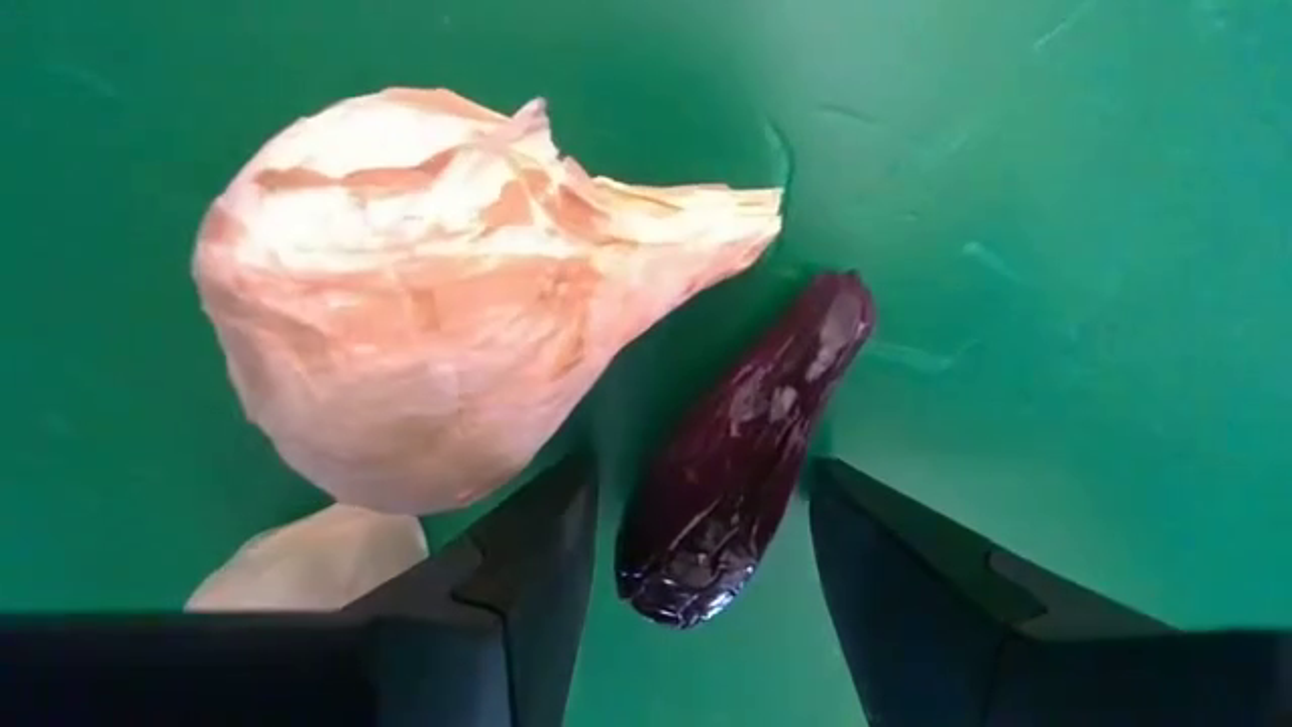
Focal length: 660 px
A person stands across from the camera looking straight at it. To that person, is the garlic bulb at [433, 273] on the right or left side of the eggplant?
[a] left [b] right
=> b
Under the rule 'ignore the garlic bulb unless it is the farther of it and the eggplant from the lens', is the garlic bulb ignored?
[a] no [b] yes
=> b
For someone standing across from the camera and looking straight back at it, is the eggplant to the left or right of the garlic bulb?
[a] right [b] left
=> b
If both were identical tools, which would look larger to this wrist camera, the eggplant or the garlic bulb?
[a] the eggplant [b] the garlic bulb
=> b
If this photo were flipped upside down, would the eggplant appear below the garlic bulb?
[a] no [b] yes
=> a
